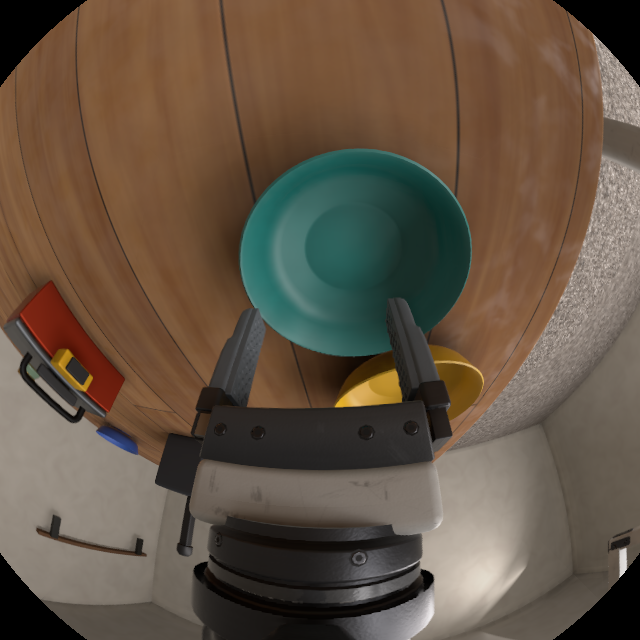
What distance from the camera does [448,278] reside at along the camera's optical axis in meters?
0.142

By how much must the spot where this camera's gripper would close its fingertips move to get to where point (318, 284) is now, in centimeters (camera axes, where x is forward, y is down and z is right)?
(4.8, -2.4, -0.3)

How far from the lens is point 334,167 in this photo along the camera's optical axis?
0.108m

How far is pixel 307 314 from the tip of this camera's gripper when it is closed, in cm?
5.3

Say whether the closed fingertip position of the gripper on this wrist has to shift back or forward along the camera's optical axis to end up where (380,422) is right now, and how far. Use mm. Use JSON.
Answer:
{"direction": "back", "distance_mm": 68}

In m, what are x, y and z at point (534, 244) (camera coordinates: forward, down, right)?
(0.146, -0.068, 0.193)

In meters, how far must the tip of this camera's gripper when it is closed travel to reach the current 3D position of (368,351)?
0.064

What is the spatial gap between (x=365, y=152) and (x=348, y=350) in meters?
0.134

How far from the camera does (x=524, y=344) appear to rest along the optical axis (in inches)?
9.16

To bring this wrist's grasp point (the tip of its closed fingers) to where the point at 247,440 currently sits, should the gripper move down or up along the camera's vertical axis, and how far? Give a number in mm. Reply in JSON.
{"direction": "down", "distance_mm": 39}

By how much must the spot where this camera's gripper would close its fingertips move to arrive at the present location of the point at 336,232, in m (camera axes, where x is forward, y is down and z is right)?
(0.021, -0.055, 0.009)

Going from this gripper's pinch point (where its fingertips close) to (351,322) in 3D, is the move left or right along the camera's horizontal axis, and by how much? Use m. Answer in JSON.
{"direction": "right", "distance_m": 0.023}

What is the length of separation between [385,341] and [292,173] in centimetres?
13.2

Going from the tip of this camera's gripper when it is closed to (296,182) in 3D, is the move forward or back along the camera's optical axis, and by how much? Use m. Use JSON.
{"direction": "back", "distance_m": 0.020}

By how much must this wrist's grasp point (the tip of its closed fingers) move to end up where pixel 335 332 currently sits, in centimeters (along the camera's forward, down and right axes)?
(5.5, 1.3, 1.0)

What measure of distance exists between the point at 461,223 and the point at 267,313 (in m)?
0.132

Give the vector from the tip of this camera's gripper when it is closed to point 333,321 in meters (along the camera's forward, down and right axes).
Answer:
(0.058, 0.004, 0.009)

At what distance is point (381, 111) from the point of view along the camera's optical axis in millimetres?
101

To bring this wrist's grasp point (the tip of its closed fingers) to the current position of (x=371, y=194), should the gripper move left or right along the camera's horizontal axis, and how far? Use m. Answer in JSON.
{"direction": "right", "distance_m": 0.030}

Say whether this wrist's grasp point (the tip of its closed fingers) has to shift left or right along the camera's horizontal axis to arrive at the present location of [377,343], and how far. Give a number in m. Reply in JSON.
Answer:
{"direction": "right", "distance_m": 0.042}
